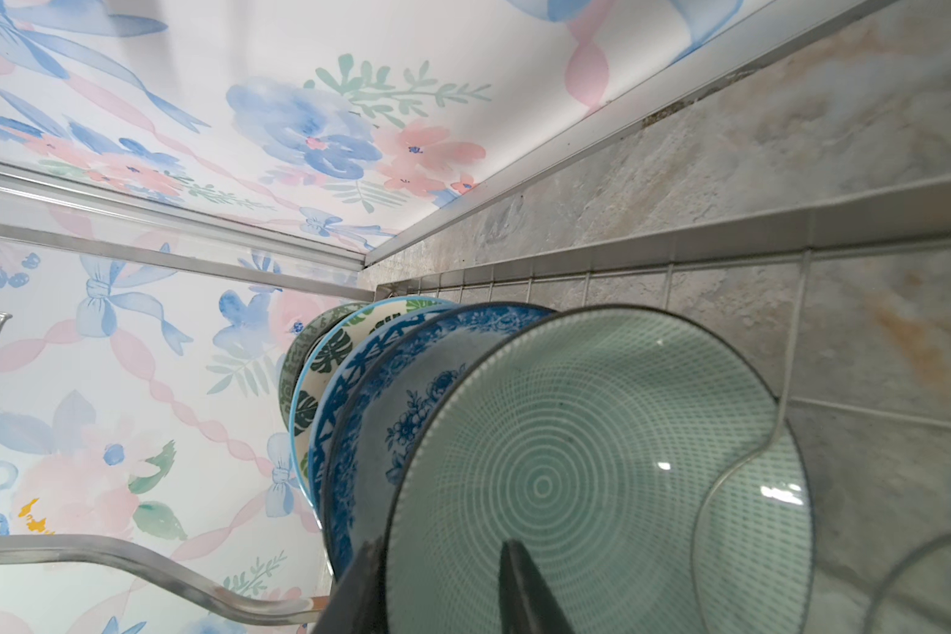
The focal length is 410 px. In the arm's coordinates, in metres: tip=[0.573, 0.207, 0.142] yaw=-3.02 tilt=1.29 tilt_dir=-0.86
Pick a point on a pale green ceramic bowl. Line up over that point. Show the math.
Pale green ceramic bowl: pixel (581, 475)
Spot straight below the gripper: (567, 556)
Offset right in the picture ≈ 0.006 m
Offset up in the picture ≈ 0.018 m
Picture right, in the arm's axes = (cos(yaw), sin(yaw)) = (cos(-3.02), sin(-3.02)) = (-0.993, -0.121)
Picture up, in the arm's axes = (-sin(yaw), cos(yaw)) = (0.121, -0.993)
Move = offset right * picture right + offset up * picture up = 0.006 * (-0.993, -0.121) + 0.018 * (0.121, -0.993) = (-0.004, -0.019) m
New position = tip + move = (0.573, 0.207) + (-0.004, -0.019) = (0.569, 0.188) m
Length of the move = sqrt((-0.004)^2 + (-0.019)^2) = 0.019 m
Lined up before moving (within 0.02 m)? 0.019 < 0.02, so yes
